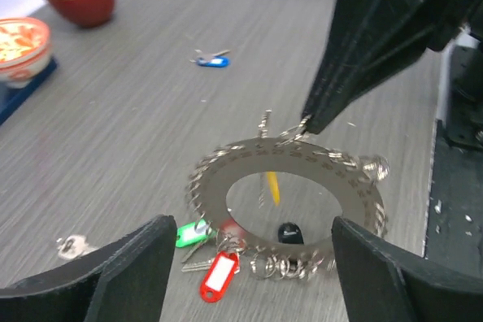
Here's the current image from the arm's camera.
Query: To widen the gap between the green tag at (189, 235) and the yellow-tagged key at (275, 186) by moving only the yellow-tagged key at (275, 186), should it be shoved left or right in the image?
Result: right
Query: If the gripper drifted off the green tag at (189, 235) and ended up over the yellow-tagged key at (275, 186), which way did it drift, right or left?
Result: right
